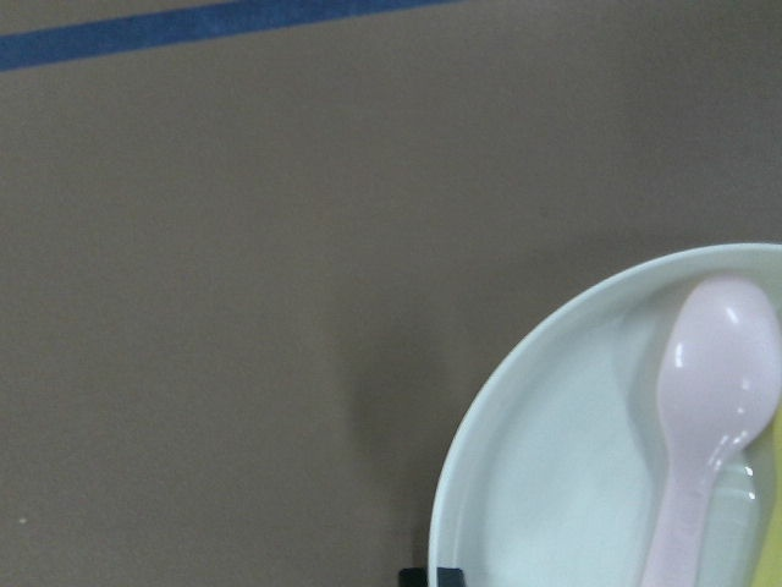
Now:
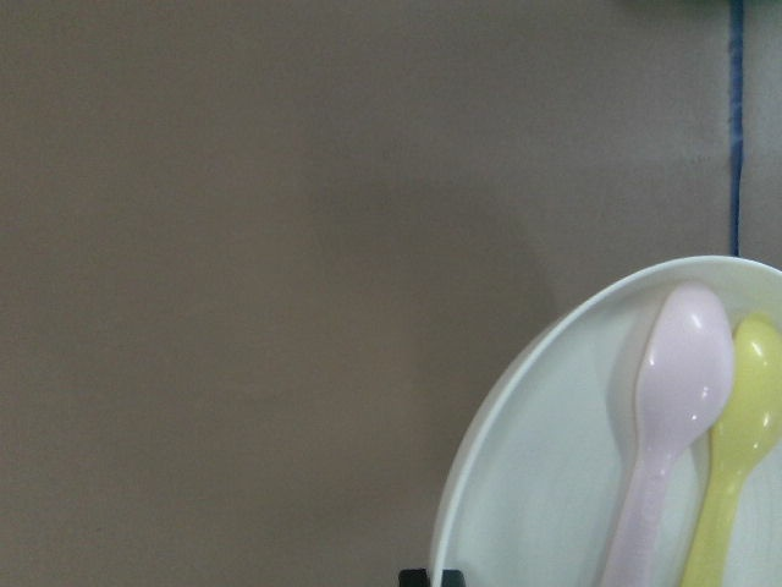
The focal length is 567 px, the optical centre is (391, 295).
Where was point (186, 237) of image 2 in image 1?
[312, 329]
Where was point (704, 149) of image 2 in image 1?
out of view
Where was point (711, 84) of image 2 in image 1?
out of view
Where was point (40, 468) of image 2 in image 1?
out of view
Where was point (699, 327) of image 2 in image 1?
moved
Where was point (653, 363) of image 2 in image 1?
moved
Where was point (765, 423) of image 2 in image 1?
out of view
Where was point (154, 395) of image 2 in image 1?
[288, 525]
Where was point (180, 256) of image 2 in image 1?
[307, 352]
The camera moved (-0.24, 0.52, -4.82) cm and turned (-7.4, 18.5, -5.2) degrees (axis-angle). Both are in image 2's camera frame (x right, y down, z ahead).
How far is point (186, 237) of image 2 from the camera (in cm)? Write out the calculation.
Match in image 1: (312, 329)
Lens distortion: small
With the camera's turn undone = (312, 329) rotated by (7.4, -18.5, 5.2) degrees = (109, 238)
Shift in x = 109 - 186 = -77 px
Pixels from centre = 109 - 391 = -282 px
Depth = (focal length * move right - pixels from centre * move ahead) / shift = (567 * (-0.24) - (-282) * (-4.82)) / (-77) = (-136.08 - 1359.24) / (-77) = -1495.32 / (-77) = 19.4 cm
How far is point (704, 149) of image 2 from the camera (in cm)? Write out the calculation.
Match in image 1: out of view, so can't triangulate
Depth ≈ 29.4 cm
